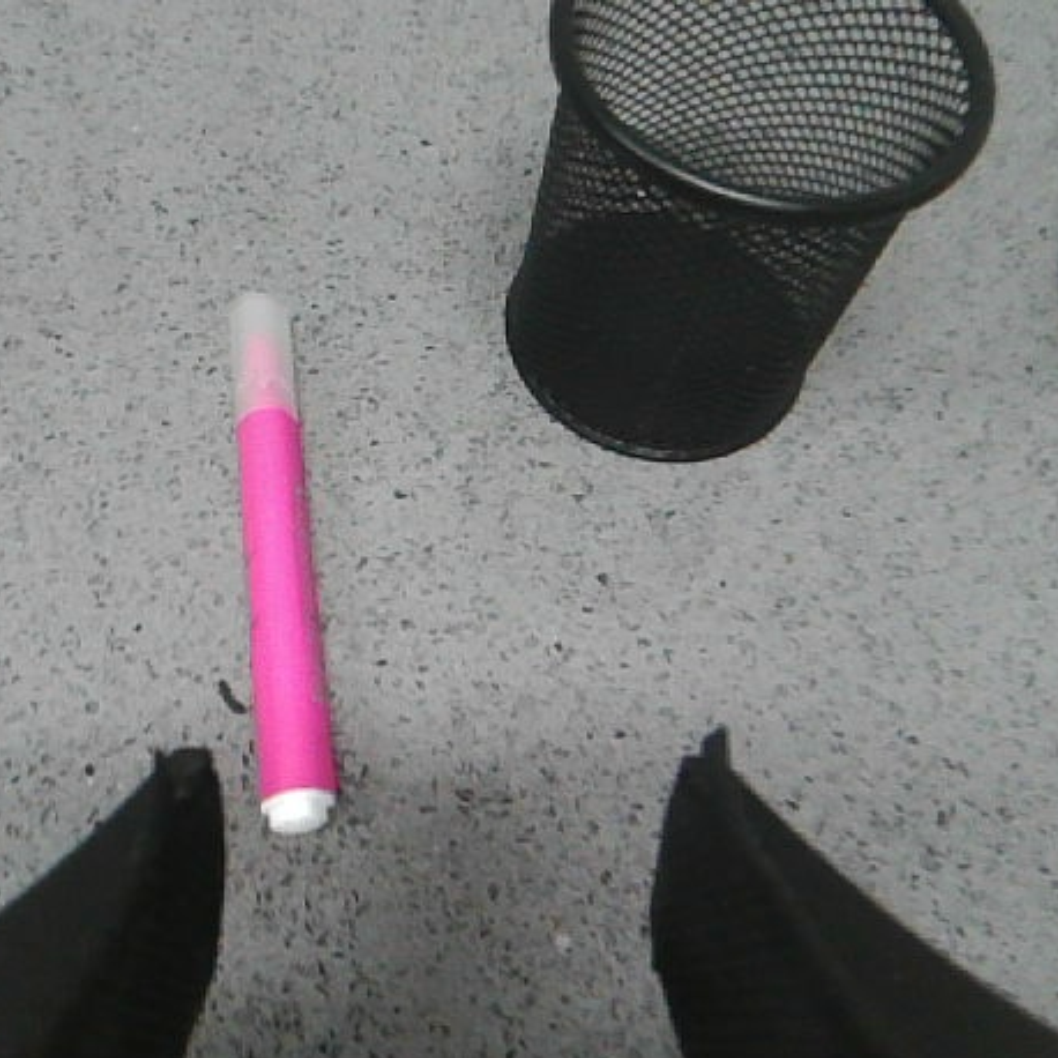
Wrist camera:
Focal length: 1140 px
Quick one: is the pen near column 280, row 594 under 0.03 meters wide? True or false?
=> True
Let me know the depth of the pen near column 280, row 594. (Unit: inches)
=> 9.8 inches
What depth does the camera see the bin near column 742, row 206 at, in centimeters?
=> 20.6 centimeters
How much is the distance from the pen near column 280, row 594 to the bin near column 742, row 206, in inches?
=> 4.9 inches
